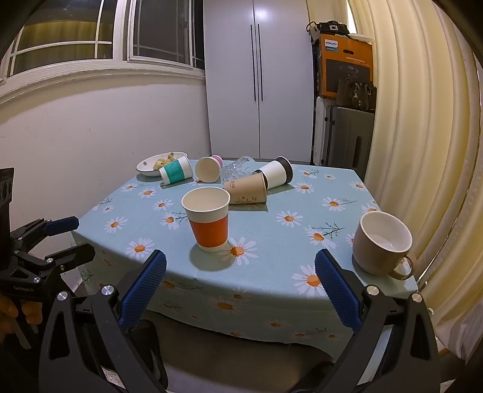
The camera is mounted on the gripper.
What does the orange paper cup @ (205, 205) measure across (meters)? A rough figure will do. 0.06 m
Quick check: how far is the beige mug @ (383, 240) from the brown paper cup @ (245, 190) (meters)? A rough figure will do. 0.29 m
Estimate the actual length of the orange paper cup @ (205, 205). I need it in meters. A rough figure will do. 0.10 m
The orange paper cup @ (205, 205) and the brown paper cup @ (245, 190): which of them is farther from the lens? the brown paper cup
